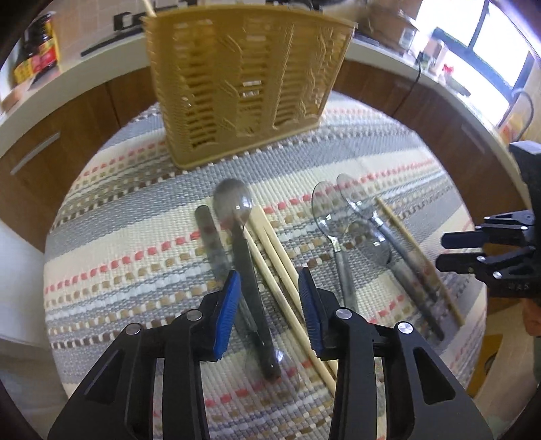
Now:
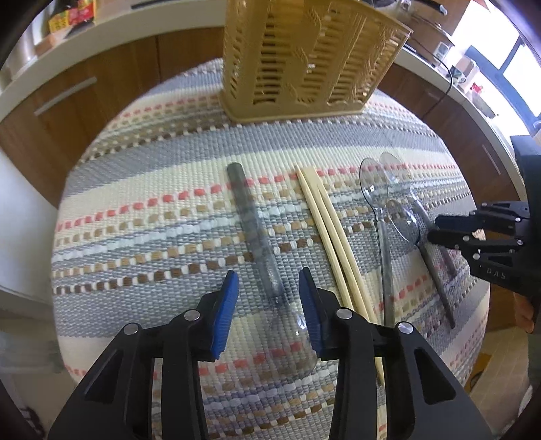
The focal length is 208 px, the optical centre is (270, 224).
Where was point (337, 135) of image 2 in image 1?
[289, 160]
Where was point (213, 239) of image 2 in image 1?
[169, 295]
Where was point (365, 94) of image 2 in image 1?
[318, 105]
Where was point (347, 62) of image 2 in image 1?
[284, 80]
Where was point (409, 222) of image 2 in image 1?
[376, 242]
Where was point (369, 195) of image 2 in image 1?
[325, 223]
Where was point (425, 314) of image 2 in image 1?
hidden
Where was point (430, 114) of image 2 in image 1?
[403, 106]
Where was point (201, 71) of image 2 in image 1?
[150, 113]
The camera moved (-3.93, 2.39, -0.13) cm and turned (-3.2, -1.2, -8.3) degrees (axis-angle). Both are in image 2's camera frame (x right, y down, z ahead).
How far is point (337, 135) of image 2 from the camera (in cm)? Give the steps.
In image 1: (289, 160)
Lens distortion: too large to triangulate
Depth ~ 20.6 cm
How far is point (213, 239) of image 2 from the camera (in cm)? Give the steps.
In image 1: (169, 295)
Lens distortion: too large to triangulate
Depth ~ 14.0 cm
